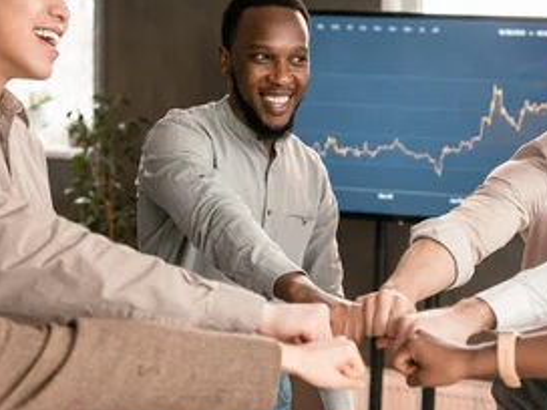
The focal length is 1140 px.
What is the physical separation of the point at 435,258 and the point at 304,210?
0.42 metres

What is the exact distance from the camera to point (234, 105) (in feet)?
9.30

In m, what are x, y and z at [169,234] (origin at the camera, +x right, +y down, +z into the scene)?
(-0.24, 0.07, 2.68)

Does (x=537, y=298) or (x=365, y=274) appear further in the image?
(x=365, y=274)

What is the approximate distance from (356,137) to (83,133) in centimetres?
134

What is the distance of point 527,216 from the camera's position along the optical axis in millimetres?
2664

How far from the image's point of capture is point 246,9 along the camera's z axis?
2866 mm

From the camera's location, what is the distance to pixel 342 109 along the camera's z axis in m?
4.57

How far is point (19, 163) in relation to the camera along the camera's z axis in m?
1.98

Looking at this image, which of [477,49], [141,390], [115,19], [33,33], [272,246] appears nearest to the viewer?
[141,390]

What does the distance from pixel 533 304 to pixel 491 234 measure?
0.35m

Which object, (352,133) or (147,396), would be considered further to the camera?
(352,133)

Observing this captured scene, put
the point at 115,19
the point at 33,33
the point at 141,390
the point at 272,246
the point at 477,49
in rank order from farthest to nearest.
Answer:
the point at 115,19, the point at 477,49, the point at 272,246, the point at 33,33, the point at 141,390

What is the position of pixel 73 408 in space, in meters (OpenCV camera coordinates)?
(-0.27, 0.28, 1.57)

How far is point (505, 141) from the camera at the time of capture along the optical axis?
4.33 m

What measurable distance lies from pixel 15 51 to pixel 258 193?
0.89 m

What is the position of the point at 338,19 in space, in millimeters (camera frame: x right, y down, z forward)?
(259, -733, 4543)

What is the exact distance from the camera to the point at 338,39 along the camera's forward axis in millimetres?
4552

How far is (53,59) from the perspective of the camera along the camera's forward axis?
216cm

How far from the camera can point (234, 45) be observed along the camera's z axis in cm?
287

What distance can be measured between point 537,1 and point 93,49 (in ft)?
6.86

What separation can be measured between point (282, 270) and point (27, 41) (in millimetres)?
729

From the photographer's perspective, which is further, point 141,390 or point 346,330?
point 346,330
